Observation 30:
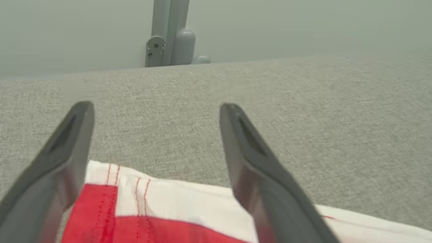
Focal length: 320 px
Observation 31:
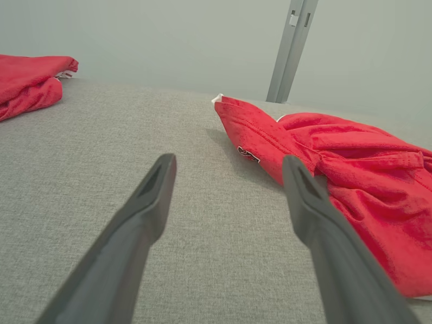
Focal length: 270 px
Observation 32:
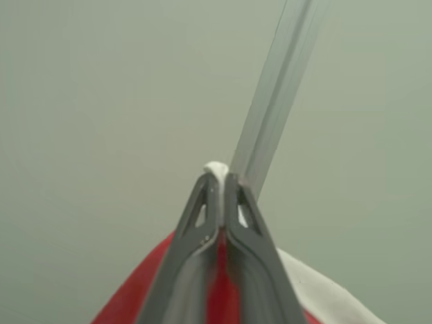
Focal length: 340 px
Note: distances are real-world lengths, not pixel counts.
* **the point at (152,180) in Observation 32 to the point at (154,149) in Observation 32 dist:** 5 cm
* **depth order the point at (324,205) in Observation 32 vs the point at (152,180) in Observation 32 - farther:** the point at (324,205) in Observation 32
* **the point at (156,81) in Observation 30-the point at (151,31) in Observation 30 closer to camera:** the point at (156,81) in Observation 30
